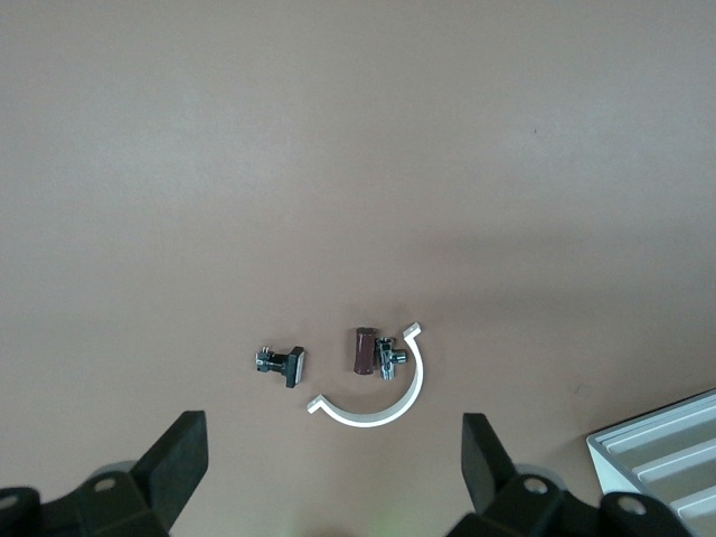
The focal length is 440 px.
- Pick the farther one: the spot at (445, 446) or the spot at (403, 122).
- The spot at (445, 446).
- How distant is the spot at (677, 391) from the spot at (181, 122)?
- 813 millimeters.
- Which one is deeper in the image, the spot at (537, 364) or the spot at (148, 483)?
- The spot at (537, 364).
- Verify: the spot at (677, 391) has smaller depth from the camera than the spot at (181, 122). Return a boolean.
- False
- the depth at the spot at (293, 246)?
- 588 millimeters.
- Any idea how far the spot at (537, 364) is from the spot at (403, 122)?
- 396 millimeters.
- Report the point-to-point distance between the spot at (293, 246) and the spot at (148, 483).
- 486 millimeters.
